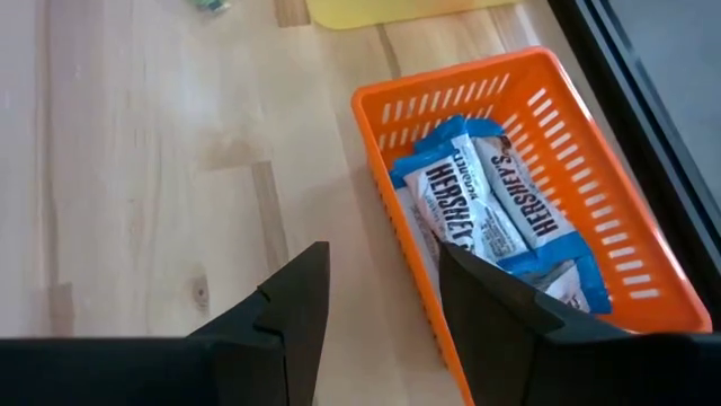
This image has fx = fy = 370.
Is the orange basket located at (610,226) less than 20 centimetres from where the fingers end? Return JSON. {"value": true}
